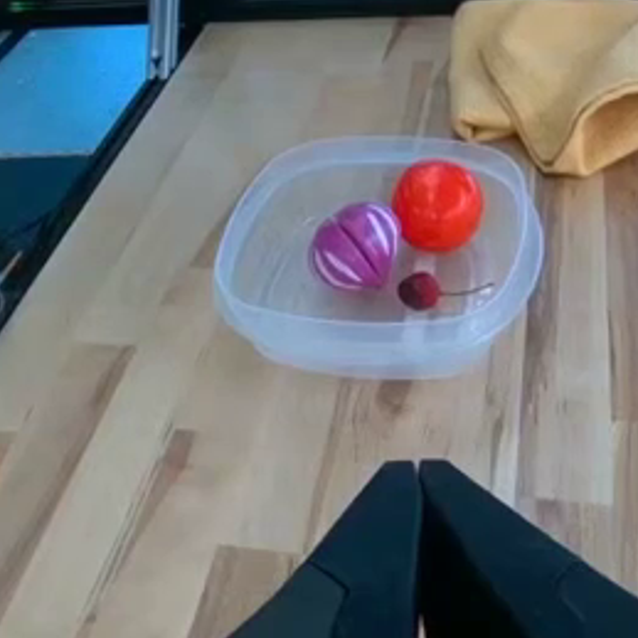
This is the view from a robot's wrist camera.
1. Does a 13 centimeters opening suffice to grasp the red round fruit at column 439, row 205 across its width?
Yes.
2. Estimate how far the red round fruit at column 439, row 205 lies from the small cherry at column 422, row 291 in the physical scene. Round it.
5 centimeters.
